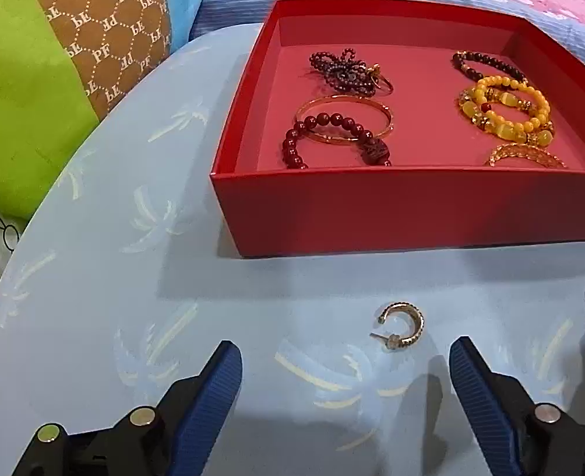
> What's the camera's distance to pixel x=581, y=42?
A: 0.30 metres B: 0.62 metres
A
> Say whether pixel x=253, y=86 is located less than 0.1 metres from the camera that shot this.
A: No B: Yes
A
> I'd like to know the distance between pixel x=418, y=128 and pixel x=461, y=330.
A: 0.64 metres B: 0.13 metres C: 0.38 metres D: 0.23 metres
B
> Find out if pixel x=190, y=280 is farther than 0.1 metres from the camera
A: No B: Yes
B
